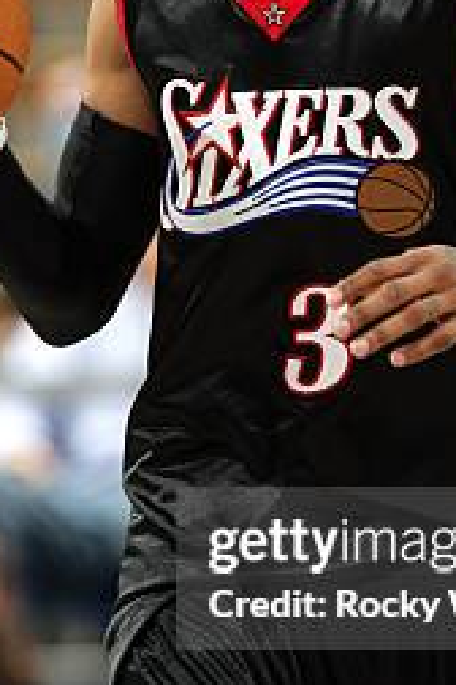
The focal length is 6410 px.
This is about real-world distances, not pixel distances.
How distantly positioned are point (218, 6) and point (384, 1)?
0.27 m

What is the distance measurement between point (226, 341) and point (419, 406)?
0.29 m

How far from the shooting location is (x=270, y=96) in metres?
9.04

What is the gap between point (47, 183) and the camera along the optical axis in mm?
19442

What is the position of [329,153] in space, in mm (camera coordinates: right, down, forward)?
(143, -264, 8974)

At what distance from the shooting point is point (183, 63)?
362 inches

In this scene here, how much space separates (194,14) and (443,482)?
774 millimetres

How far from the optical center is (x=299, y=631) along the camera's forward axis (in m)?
9.03

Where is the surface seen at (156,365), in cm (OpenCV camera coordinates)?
(-10, 3, 928)

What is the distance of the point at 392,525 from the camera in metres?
9.13

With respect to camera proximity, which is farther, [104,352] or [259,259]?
[104,352]

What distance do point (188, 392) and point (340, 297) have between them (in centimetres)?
81

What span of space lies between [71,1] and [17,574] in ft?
22.3

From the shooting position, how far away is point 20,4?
9.31 m

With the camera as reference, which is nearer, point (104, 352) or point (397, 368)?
point (397, 368)

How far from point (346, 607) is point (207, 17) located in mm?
873

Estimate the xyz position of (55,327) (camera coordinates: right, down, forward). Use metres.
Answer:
(-0.26, -0.02, 9.71)

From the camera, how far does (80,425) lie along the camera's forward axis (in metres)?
16.7

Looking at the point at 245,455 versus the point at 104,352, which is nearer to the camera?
the point at 245,455

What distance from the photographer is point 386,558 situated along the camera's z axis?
916cm

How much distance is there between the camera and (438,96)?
8.99 metres
